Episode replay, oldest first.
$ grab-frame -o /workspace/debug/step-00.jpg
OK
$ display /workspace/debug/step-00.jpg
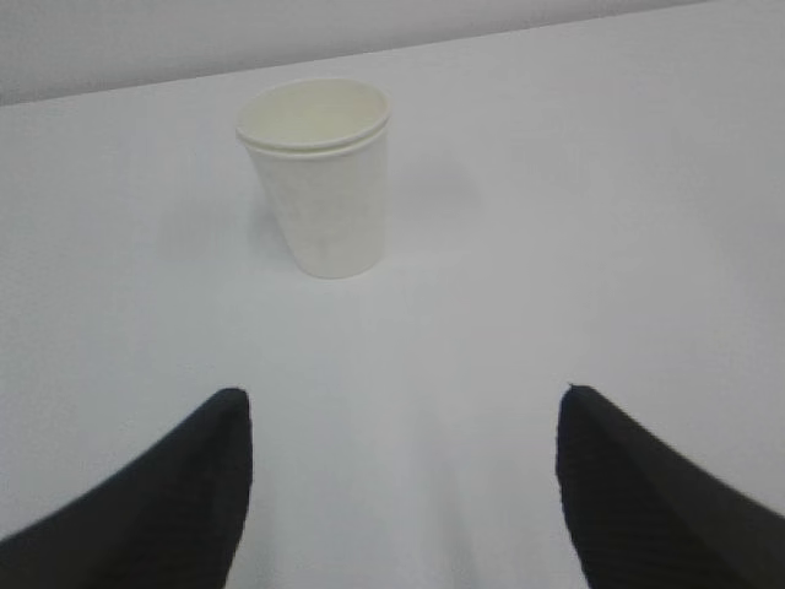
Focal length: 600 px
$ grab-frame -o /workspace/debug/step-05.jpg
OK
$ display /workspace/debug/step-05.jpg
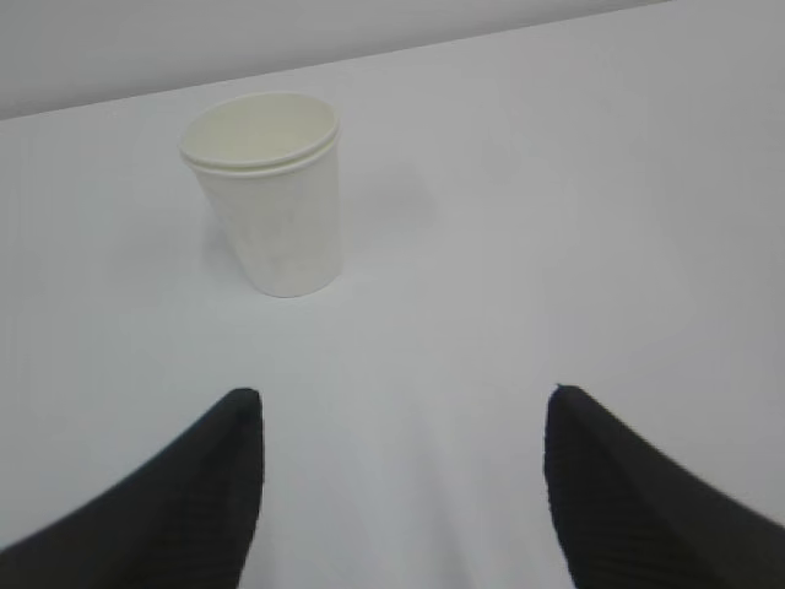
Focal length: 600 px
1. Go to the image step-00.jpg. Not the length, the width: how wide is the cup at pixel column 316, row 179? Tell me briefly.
Measured across, the cup at pixel column 316, row 179 comes to 6.3 cm.
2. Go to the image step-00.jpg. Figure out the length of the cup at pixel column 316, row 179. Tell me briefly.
A ruler laid along the cup at pixel column 316, row 179 would read about 10.1 cm.
